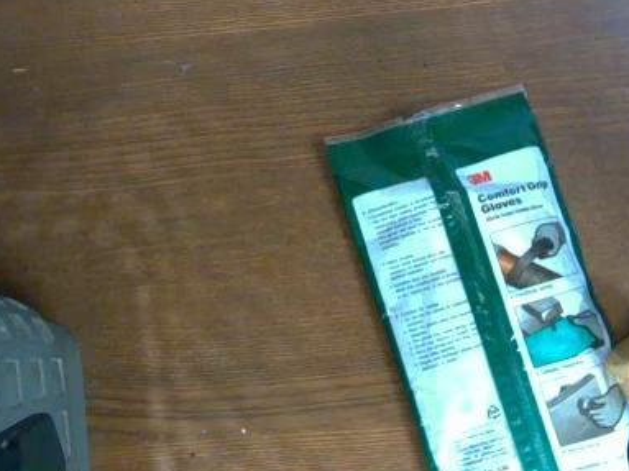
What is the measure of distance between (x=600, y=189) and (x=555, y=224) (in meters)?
0.04

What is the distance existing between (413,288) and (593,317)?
4.41 inches

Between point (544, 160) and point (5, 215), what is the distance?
1.237 feet

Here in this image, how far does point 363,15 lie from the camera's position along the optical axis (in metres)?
0.39

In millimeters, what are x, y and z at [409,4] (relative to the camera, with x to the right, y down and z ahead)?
(69, -166, 384)

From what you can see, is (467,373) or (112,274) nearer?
(467,373)

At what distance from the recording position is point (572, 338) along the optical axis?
317 mm

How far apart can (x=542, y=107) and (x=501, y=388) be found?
190mm

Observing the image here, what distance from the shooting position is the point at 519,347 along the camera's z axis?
0.32 m

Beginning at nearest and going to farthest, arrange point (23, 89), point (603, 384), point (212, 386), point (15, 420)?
1. point (15, 420)
2. point (603, 384)
3. point (212, 386)
4. point (23, 89)

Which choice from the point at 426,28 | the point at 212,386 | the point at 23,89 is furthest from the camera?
the point at 23,89

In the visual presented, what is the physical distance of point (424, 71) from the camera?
374mm

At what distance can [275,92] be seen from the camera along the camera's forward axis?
38.3cm

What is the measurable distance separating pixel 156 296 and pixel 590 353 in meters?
0.28

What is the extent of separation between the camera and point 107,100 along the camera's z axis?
1.301ft

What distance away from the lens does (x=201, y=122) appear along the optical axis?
0.39 m

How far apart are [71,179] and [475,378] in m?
0.31

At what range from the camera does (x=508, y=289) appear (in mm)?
326

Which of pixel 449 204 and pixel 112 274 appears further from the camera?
pixel 112 274

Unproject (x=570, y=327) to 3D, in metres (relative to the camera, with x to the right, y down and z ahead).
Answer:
(0.157, 0.056, 0.318)

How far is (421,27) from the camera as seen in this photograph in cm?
38.0

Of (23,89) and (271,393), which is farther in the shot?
(23,89)

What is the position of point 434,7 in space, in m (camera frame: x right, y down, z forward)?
(0.086, -0.163, 0.382)
